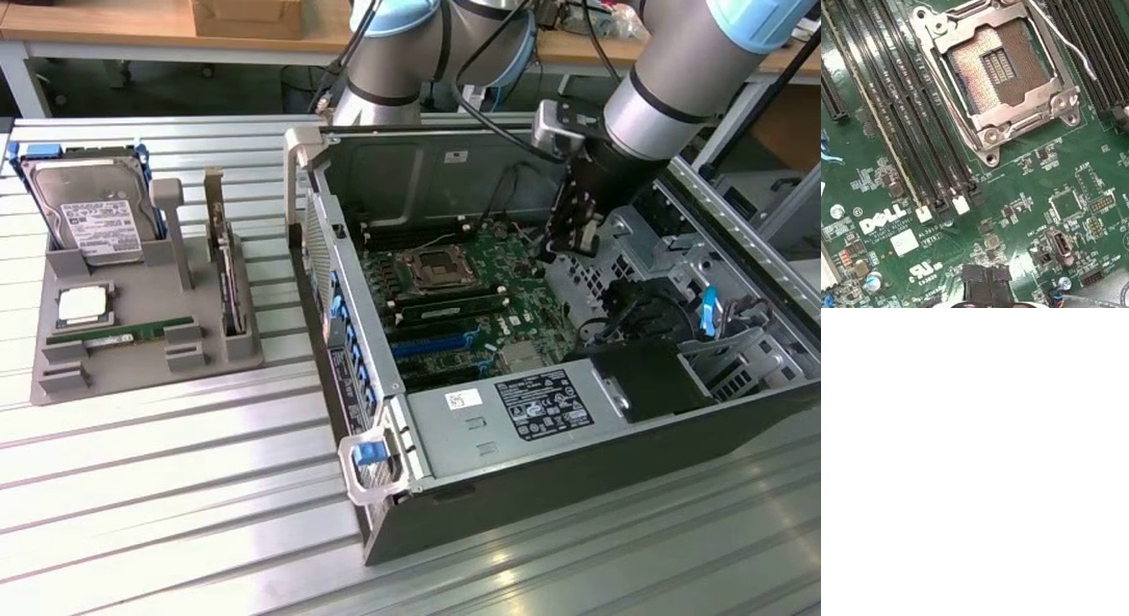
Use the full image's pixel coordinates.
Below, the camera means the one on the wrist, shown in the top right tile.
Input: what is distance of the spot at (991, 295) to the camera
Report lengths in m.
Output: 0.131 m
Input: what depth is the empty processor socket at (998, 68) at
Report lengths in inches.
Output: 9.7 in
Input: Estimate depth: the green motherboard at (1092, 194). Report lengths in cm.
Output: 25.3 cm
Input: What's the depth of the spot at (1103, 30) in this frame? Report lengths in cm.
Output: 25.3 cm
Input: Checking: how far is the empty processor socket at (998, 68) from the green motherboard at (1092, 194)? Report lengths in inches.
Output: 3.8 in
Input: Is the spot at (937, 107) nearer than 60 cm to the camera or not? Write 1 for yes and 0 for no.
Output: 1
